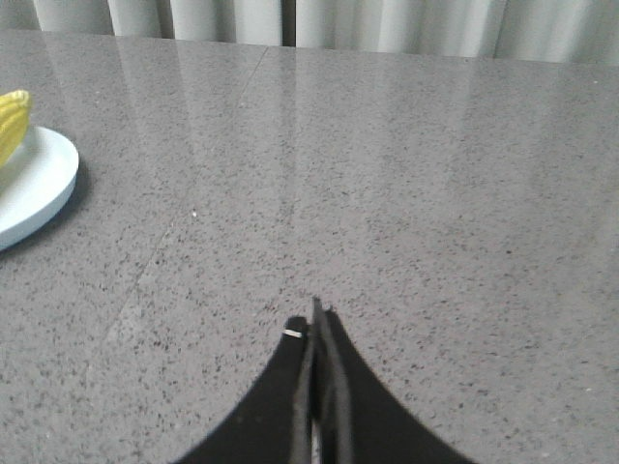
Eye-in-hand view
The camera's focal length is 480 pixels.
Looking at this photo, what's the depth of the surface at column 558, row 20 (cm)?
64.4 centimetres
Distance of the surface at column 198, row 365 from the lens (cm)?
24.7 centimetres
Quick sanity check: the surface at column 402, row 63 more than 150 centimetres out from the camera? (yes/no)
no
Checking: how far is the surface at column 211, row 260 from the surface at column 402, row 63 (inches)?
17.2 inches
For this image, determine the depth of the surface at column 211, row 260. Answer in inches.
12.3 inches
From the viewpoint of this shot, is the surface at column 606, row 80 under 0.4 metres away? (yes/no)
no
